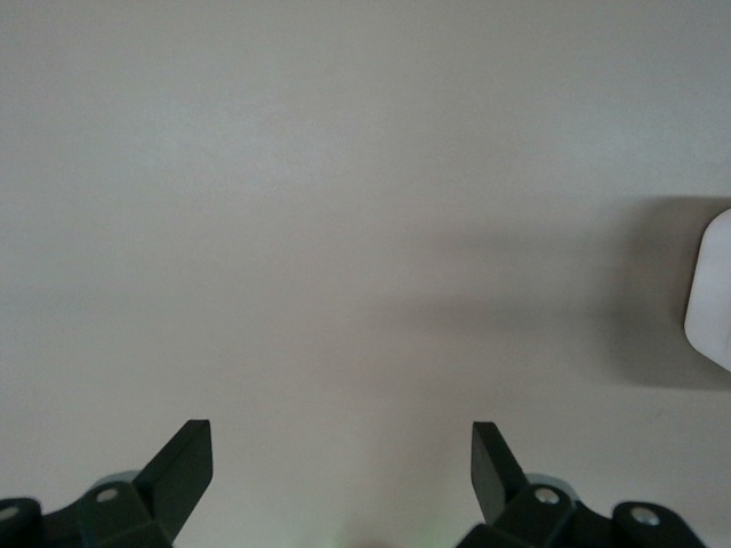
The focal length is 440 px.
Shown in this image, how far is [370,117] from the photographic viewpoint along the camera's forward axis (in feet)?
1.78

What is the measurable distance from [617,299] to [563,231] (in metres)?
0.12

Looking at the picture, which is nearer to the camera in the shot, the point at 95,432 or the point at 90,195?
the point at 90,195

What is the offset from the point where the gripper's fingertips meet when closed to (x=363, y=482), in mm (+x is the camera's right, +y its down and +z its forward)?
(2, 237, 483)

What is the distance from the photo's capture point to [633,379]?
601 millimetres

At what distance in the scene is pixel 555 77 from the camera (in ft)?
1.73

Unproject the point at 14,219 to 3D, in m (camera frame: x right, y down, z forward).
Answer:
(-0.472, -0.079, 0.584)

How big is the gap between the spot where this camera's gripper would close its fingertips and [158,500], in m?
0.07

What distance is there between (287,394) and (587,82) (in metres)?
0.56

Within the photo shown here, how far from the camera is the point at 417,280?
58.3cm

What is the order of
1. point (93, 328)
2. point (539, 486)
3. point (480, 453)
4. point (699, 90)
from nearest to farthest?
point (539, 486) < point (480, 453) < point (699, 90) < point (93, 328)

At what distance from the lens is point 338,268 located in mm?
583

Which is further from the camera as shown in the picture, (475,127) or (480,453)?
(475,127)

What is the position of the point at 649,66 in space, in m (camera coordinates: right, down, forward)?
(0.332, -0.251, 0.520)

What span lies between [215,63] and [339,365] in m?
0.42

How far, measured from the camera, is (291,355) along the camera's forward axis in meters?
0.61

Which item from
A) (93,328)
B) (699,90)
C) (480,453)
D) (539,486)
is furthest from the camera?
(93,328)

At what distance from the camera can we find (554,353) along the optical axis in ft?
1.96

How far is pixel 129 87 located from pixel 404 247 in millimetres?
397

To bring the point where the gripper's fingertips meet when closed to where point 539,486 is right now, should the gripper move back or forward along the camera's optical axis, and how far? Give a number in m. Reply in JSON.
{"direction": "back", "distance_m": 0.056}

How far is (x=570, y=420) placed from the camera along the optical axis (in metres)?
0.62

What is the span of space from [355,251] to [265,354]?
0.626 feet

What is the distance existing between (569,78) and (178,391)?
656 millimetres

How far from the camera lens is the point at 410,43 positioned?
1.719 ft

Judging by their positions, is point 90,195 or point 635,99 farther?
point 90,195

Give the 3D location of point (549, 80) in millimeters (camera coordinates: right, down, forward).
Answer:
(217, -238, 527)

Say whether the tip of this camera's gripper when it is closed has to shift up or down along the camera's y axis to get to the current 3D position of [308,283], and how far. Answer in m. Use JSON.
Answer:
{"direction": "up", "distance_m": 0.056}
